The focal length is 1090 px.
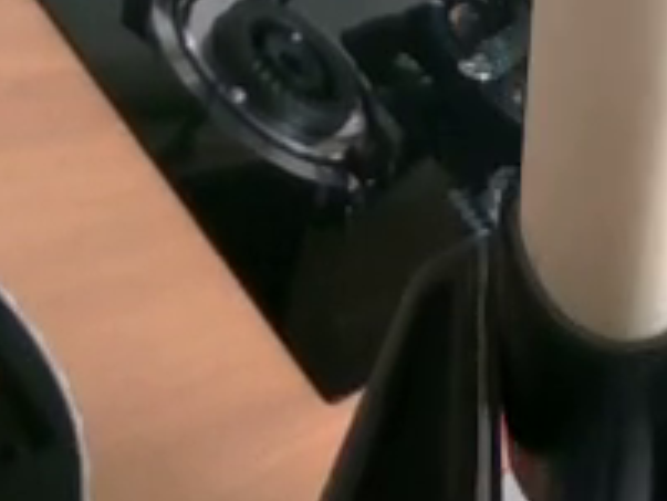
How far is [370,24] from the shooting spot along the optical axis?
2.910 ft

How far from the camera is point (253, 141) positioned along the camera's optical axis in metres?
0.708

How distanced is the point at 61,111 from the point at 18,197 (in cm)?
8.0

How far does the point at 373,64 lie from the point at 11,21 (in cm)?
29.1

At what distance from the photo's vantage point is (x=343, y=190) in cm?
73.8

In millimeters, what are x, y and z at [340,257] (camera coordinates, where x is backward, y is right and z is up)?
(-693, 7, -4)

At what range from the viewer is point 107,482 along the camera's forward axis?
493 millimetres

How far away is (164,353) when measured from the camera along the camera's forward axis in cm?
56.5

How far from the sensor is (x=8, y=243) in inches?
21.46

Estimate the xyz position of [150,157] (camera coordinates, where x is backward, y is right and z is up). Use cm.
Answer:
(-65.0, -10.1, 5.3)

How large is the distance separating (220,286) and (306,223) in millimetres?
97

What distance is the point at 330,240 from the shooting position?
69.8cm

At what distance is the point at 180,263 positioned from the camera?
0.612 metres

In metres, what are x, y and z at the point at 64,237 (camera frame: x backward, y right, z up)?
(-0.571, -0.131, 0.006)

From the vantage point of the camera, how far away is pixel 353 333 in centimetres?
66.2

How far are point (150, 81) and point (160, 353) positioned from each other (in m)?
0.201

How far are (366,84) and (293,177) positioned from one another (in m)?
0.126
